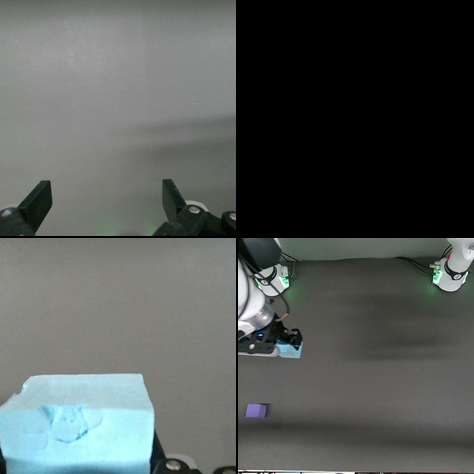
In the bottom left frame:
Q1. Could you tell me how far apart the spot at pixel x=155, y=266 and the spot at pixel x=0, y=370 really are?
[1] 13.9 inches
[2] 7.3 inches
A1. [1]

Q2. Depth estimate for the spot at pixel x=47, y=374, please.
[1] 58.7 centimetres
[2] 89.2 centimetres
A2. [1]

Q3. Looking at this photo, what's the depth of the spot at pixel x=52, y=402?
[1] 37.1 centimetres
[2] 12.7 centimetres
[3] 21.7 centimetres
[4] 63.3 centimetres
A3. [2]

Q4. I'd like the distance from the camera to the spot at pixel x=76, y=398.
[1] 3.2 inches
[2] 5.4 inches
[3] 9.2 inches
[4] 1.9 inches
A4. [2]

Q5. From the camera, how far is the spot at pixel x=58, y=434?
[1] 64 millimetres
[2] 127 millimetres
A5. [2]

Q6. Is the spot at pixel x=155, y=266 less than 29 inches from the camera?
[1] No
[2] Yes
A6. [2]

